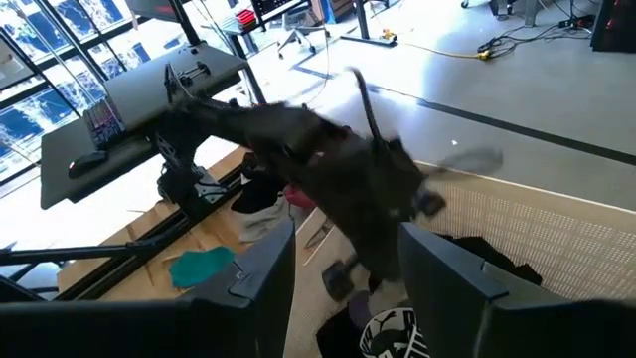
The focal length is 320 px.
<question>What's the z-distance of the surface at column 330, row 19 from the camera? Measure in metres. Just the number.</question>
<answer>3.73</answer>
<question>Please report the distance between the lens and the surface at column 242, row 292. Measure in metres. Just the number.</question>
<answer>0.06</answer>
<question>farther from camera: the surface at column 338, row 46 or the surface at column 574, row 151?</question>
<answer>surface at column 338, row 46</answer>
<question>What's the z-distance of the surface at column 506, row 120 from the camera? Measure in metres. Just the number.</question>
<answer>2.01</answer>
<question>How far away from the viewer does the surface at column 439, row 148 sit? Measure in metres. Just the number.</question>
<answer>2.01</answer>
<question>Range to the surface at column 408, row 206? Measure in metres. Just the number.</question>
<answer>0.32</answer>
